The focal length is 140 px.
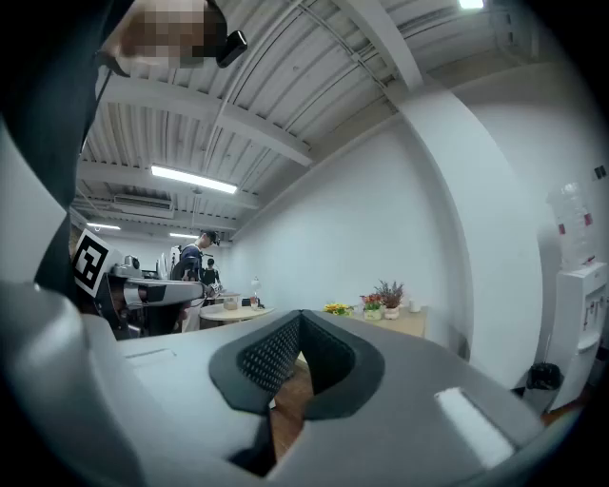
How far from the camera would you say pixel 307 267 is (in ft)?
6.568

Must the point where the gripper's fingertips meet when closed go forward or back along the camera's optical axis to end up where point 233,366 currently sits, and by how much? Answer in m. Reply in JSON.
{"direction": "back", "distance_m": 0.063}

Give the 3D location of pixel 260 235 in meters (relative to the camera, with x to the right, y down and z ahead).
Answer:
(-1.041, -0.109, 3.197)

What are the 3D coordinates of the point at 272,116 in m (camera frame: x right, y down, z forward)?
(-0.422, -1.581, 1.473)

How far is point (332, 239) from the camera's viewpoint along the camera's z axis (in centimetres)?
174.2

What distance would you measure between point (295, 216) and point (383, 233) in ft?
4.663

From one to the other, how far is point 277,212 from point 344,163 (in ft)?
5.138

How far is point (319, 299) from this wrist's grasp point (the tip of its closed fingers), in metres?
1.836

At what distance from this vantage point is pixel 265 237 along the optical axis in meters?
2.976

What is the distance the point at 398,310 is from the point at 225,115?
2.367 m

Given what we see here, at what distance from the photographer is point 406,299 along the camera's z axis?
1056 millimetres

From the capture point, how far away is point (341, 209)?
1.686m

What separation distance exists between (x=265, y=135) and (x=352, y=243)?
163.2 cm

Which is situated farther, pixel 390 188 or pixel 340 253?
pixel 340 253

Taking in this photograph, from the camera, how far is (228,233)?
4.869m

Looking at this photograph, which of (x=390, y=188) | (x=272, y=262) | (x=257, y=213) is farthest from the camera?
(x=257, y=213)

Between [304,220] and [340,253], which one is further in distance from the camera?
[304,220]

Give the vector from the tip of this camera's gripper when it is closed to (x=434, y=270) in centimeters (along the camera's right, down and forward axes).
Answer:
(105.1, 19.5, 81.4)

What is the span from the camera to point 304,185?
2239 mm

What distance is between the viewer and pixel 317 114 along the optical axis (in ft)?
4.901

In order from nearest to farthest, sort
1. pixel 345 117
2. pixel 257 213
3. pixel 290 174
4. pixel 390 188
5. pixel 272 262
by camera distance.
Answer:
1. pixel 390 188
2. pixel 345 117
3. pixel 290 174
4. pixel 272 262
5. pixel 257 213

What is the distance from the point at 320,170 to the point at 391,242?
144.0cm

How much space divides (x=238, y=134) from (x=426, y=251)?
2.599m

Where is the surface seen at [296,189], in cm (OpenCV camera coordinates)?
(-15.9, -86.5, 237.4)

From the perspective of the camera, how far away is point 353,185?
62.15 inches

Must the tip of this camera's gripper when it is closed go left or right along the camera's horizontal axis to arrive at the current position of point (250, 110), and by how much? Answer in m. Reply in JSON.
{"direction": "left", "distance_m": 0.675}
